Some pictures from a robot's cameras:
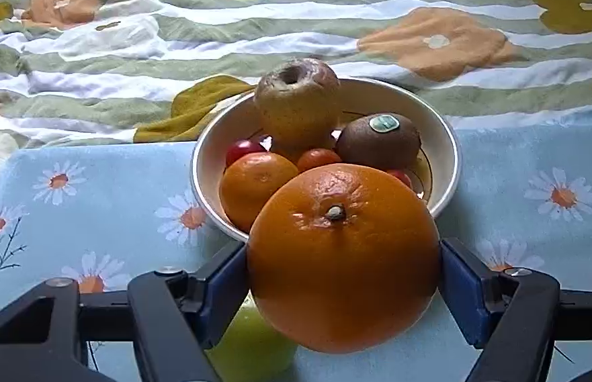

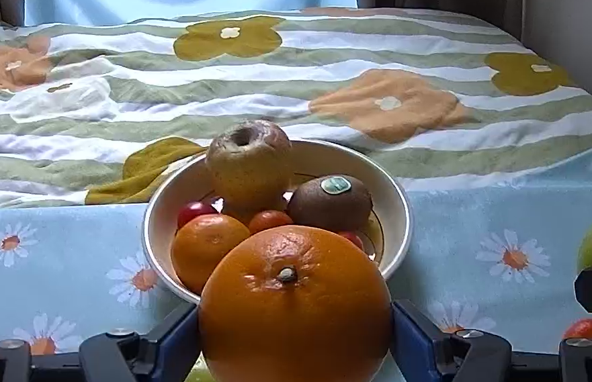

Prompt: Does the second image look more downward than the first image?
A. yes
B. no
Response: B

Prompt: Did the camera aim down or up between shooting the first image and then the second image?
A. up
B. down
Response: A

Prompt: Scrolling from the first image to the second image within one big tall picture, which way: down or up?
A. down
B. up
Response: B

